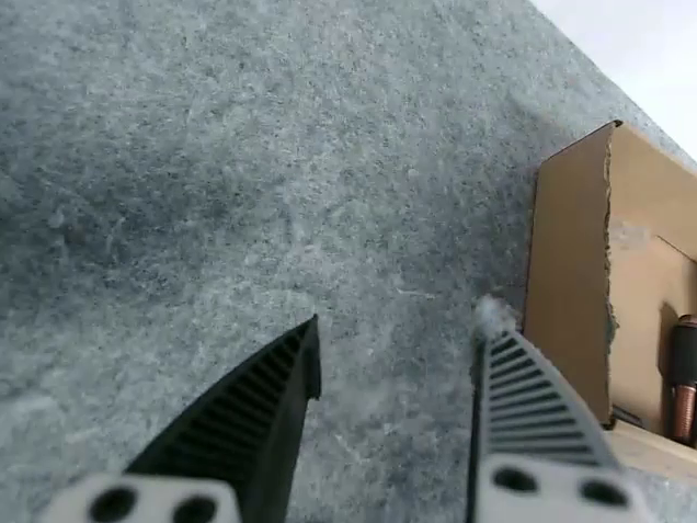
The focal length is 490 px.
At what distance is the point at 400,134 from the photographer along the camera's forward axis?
0.253 m

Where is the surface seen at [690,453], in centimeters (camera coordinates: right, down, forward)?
(14.5, 8.1, 20.8)

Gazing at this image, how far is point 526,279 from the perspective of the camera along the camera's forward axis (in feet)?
0.863

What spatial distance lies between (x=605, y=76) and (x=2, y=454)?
422 millimetres

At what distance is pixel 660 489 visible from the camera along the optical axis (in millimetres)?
261

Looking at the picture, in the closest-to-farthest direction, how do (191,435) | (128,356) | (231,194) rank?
(191,435) < (128,356) < (231,194)

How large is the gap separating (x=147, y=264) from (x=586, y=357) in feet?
0.587

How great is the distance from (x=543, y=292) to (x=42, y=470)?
0.218 metres

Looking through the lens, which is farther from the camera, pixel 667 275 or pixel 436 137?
pixel 667 275

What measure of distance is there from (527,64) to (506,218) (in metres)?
0.125

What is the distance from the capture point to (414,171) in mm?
250

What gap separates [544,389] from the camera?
3.94 inches

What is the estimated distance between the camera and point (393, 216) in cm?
23.5

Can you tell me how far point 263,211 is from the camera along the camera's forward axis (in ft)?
0.665

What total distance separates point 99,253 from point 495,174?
0.674ft

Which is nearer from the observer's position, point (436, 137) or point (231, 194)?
point (231, 194)

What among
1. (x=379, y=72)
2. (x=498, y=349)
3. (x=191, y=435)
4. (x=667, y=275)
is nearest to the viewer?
(x=191, y=435)

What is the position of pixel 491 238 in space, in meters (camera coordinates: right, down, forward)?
(0.075, -0.012, 0.261)

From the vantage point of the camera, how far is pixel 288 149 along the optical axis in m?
0.218

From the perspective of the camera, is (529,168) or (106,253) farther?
(529,168)

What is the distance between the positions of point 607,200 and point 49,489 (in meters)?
0.248

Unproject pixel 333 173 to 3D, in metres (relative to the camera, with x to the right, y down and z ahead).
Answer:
(-0.007, -0.040, 0.225)

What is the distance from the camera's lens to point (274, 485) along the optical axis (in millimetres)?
90
